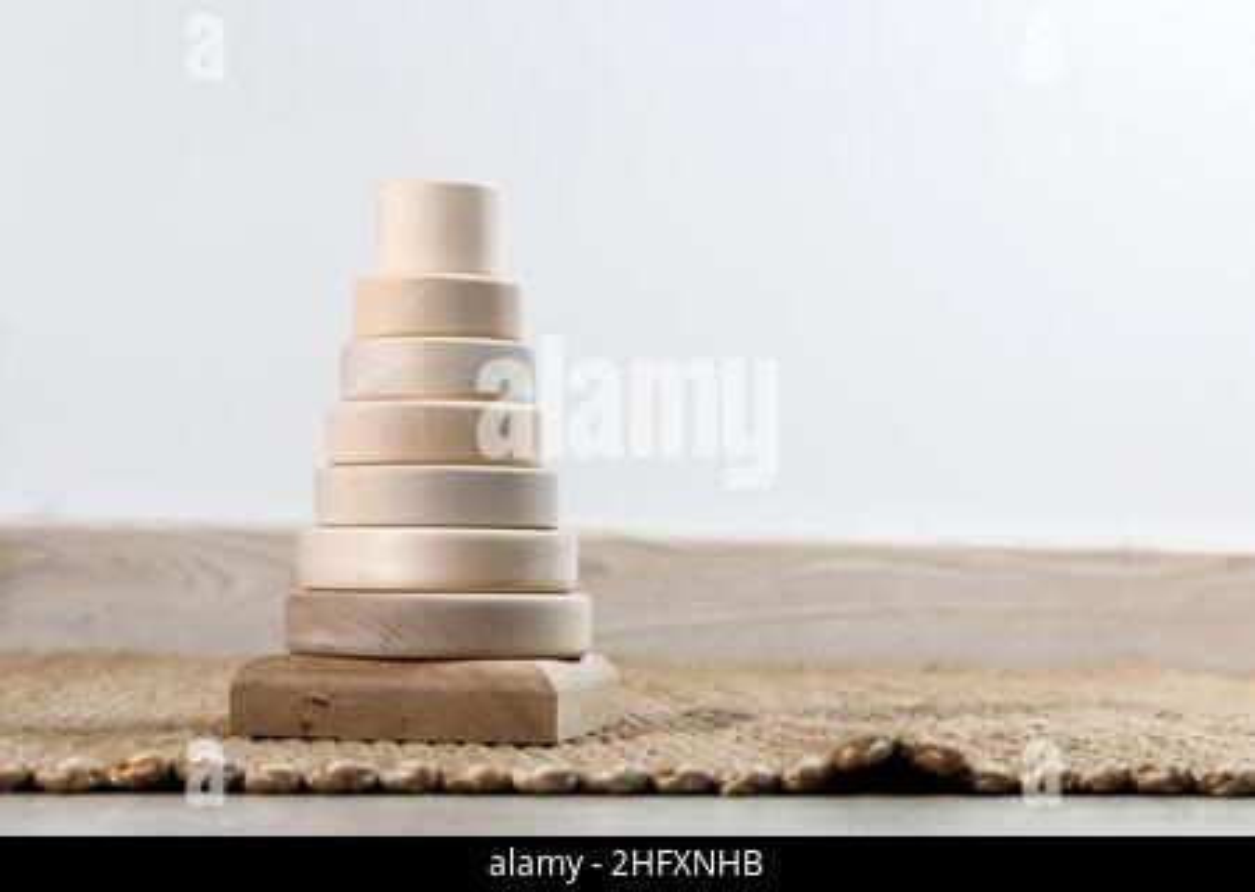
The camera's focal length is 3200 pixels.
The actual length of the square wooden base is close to 0.116 metres.
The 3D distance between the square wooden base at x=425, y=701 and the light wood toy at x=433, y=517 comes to 0.057 metres.
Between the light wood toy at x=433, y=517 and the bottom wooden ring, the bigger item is the light wood toy.
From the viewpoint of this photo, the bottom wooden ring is 0.972 metres away.
